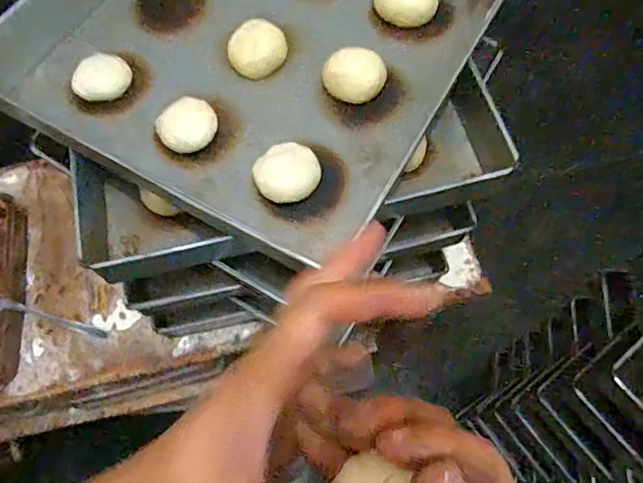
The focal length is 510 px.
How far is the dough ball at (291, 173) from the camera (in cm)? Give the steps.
Opposite edges: (251, 173), (321, 173)
Actual size ≈ 6.2 cm
Apparent size = 321 - 251 = 70 px
Distance = focal length * actual size / apparent size = 510 * 6.2 / 70 = 45.2 cm
